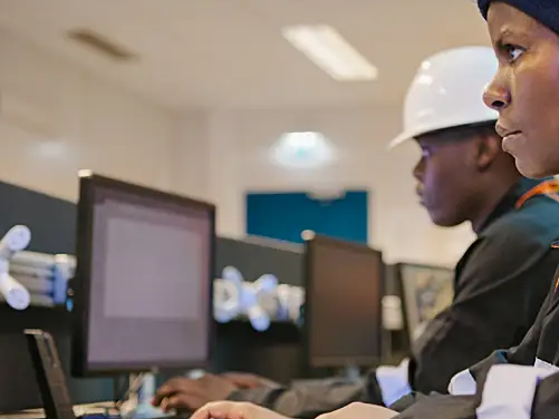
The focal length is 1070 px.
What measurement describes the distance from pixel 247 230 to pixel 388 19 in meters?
3.08

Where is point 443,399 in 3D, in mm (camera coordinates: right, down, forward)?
(148, 172, 964)

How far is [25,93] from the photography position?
6.75 meters

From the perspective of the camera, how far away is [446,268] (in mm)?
4378

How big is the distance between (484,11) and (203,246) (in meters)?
1.34

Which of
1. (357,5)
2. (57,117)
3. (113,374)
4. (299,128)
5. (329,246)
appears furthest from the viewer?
(299,128)

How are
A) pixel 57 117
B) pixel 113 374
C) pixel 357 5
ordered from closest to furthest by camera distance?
pixel 113 374 → pixel 357 5 → pixel 57 117

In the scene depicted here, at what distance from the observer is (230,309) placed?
291cm

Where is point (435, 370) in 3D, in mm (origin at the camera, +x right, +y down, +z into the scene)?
(303, 313, 2067)

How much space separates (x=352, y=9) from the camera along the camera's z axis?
5.85 meters

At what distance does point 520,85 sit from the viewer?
3.55 feet

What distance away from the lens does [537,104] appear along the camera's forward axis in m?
1.07

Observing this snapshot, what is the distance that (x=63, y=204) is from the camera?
240 cm

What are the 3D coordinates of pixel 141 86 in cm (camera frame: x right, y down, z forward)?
(-102, -91, 791)

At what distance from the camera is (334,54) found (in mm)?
6925

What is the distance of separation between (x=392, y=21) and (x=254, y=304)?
337cm

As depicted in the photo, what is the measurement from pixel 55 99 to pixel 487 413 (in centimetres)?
652

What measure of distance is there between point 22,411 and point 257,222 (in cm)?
665

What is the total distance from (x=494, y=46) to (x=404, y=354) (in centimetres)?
323

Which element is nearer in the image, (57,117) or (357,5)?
(357,5)

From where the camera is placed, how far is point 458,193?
2.29 m

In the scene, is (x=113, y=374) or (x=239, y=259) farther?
(x=239, y=259)

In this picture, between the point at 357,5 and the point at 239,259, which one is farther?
the point at 357,5
